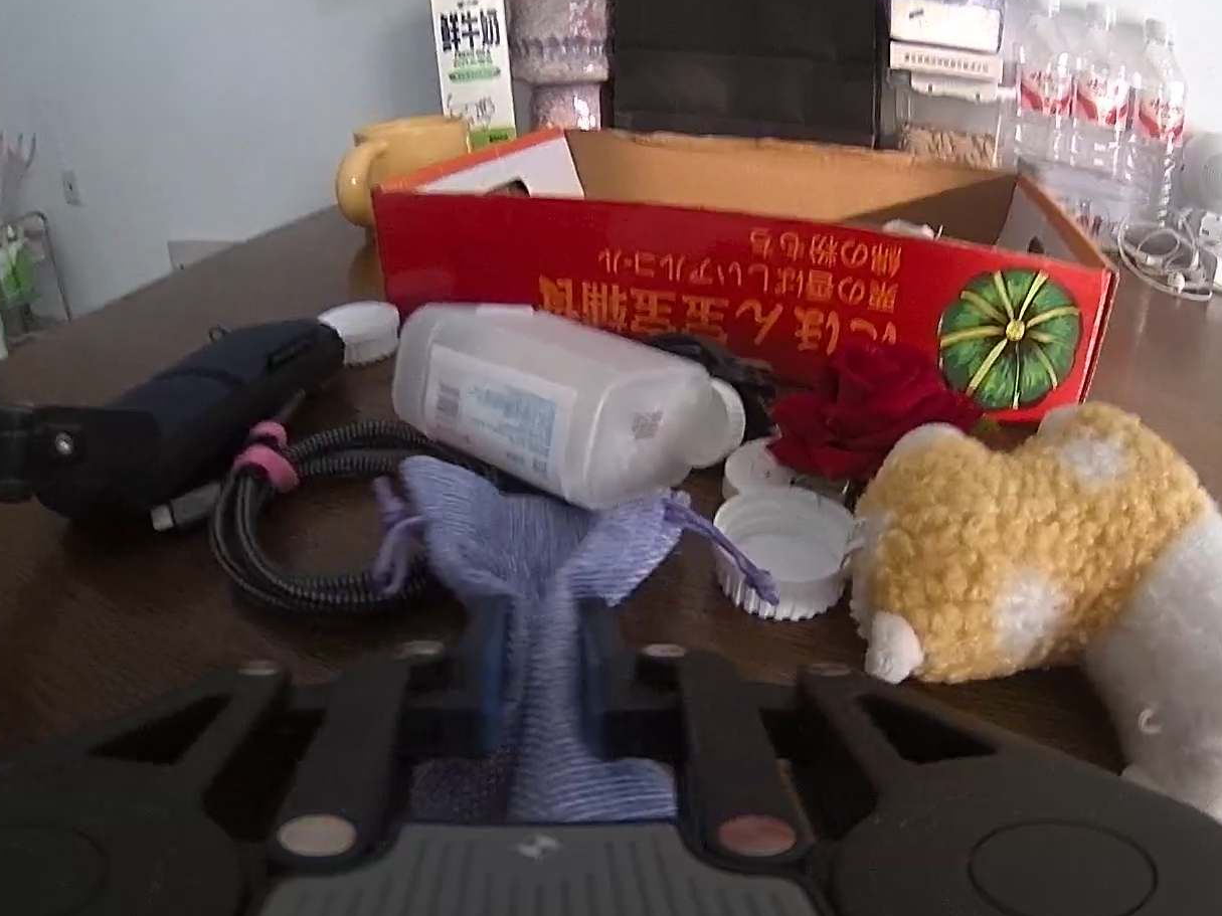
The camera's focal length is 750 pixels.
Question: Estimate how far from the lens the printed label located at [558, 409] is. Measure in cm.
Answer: 20.7 centimetres

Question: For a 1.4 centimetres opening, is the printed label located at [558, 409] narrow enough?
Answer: nope

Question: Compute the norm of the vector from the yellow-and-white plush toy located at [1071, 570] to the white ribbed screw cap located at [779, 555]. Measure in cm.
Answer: 7.7 centimetres

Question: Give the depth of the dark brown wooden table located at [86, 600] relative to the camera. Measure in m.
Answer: 0.202 metres

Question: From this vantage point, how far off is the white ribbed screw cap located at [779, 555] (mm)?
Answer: 187 millimetres

